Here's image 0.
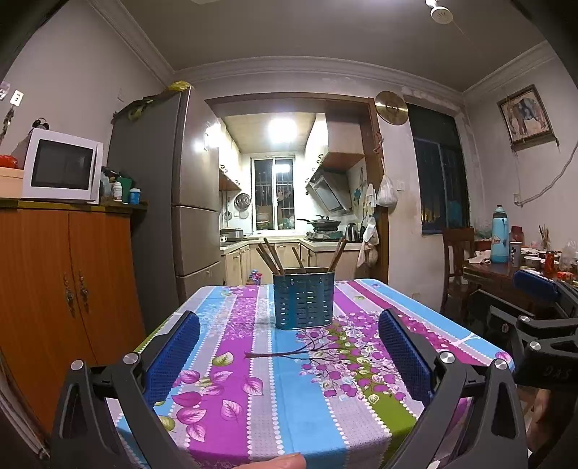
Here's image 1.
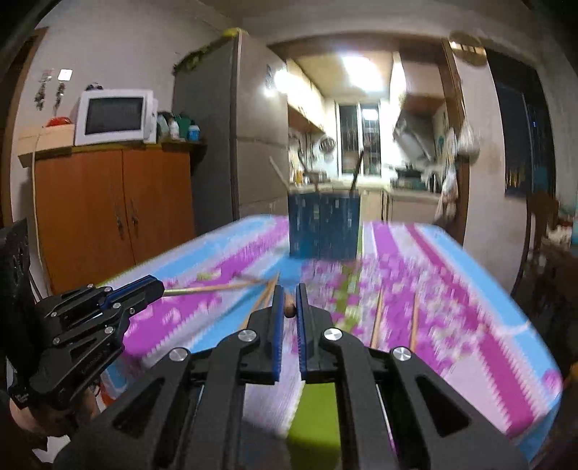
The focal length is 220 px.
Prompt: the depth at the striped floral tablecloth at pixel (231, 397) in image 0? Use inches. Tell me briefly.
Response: Roughly 10.8 inches from the viewpoint.

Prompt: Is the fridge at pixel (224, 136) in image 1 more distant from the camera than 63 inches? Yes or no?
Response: no

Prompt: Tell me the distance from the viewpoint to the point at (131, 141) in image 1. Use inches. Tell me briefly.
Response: Approximately 27.0 inches.

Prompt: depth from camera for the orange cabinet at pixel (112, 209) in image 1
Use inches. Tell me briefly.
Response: Maybe 26.2 inches.

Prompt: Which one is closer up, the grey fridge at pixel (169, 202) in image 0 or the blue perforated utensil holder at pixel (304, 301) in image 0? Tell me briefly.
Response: The blue perforated utensil holder is closer to the camera.

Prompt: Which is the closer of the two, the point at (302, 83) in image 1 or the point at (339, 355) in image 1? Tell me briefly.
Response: The point at (339, 355) in image 1, I think.

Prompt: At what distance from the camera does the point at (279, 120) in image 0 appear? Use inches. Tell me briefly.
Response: The camera is 98.7 inches from the point at (279, 120) in image 0.

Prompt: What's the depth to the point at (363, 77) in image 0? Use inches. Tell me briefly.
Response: The point at (363, 77) in image 0 sits about 62.0 inches away.

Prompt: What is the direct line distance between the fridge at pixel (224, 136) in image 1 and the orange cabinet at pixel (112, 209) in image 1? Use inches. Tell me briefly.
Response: roughly 25.6 inches

